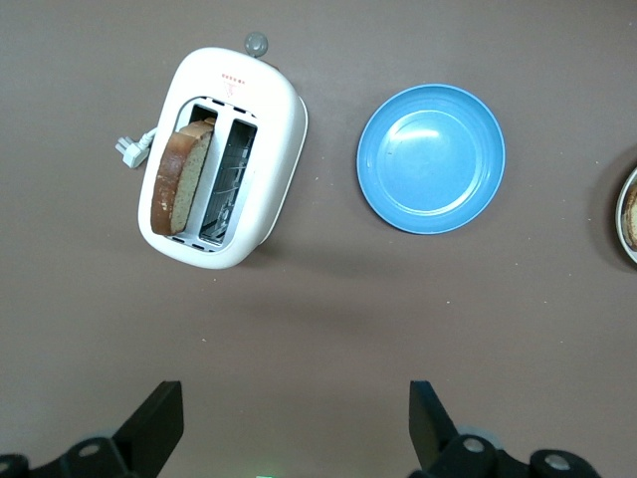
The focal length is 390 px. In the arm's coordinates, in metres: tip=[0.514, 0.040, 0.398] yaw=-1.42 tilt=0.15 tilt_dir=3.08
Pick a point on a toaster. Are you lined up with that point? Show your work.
Toaster: at (229, 87)
Going straight down, the gripper lands at: (322, 221)
Error right in the image: about -0.083 m
Error up in the image: about 0.162 m
Image right, in the arm's axes = (cos(yaw), sin(yaw)) = (cos(-1.42), sin(-1.42)) = (0.150, -0.989)
Image up, in the arm's axes = (-sin(yaw), cos(yaw)) = (0.989, 0.150)
Move = error right * image right + error up * image up = -0.083 * (0.150, -0.989) + 0.162 * (0.989, 0.150) = (0.148, 0.106) m
Goal = tip + move = (0.514, 0.040) + (0.148, 0.106) = (0.662, 0.146) m
Distance to move = sqrt(0.148^2 + 0.106^2) = 0.182 m
Lined up (within 0.02 m)? 0.182 >= 0.02, so no
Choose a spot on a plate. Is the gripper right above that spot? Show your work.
Plate: at (430, 163)
Going straight down, the gripper lands at: (322, 221)
Error right in the image: about 0.151 m
Error up in the image: about 0.080 m
Image right, in the arm's axes = (cos(yaw), sin(yaw)) = (cos(-1.42), sin(-1.42)) = (0.150, -0.989)
Image up, in the arm's axes = (-sin(yaw), cos(yaw)) = (0.989, 0.150)
Move = error right * image right + error up * image up = 0.151 * (0.150, -0.989) + 0.080 * (0.989, 0.150) = (0.102, -0.137) m
Goal = tip + move = (0.514, 0.040) + (0.102, -0.137) = (0.616, -0.097) m
Distance to move = sqrt(0.102^2 + (-0.137)^2) = 0.171 m
Lined up (within 0.02 m)? 0.171 >= 0.02, so no
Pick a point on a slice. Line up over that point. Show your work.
Slice: at (189, 143)
Going straight down, the gripper lands at: (322, 221)
Error right in the image: about -0.108 m
Error up in the image: about 0.108 m
Image right, in the arm's axes = (cos(yaw), sin(yaw)) = (cos(-1.42), sin(-1.42)) = (0.150, -0.989)
Image up, in the arm's axes = (-sin(yaw), cos(yaw)) = (0.989, 0.150)
Move = error right * image right + error up * image up = -0.108 * (0.150, -0.989) + 0.108 * (0.989, 0.150) = (0.091, 0.123) m
Goal = tip + move = (0.514, 0.040) + (0.091, 0.123) = (0.605, 0.163) m
Distance to move = sqrt(0.091^2 + 0.123^2) = 0.153 m
Lined up before the move (within 0.02 m)? 0.153 >= 0.02, so no
